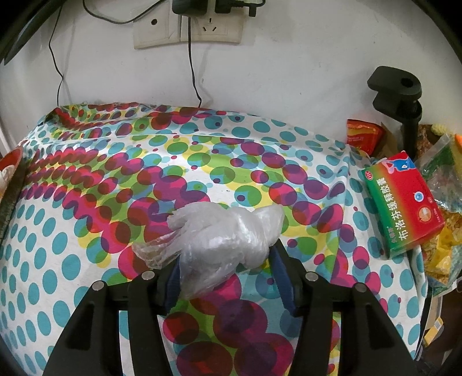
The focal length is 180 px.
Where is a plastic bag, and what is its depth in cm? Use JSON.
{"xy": [212, 238], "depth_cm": 9.6}
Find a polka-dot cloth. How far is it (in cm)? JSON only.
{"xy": [109, 170], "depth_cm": 16.9}
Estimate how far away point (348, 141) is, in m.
0.247
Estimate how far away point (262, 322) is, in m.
0.093
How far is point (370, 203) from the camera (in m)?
0.167
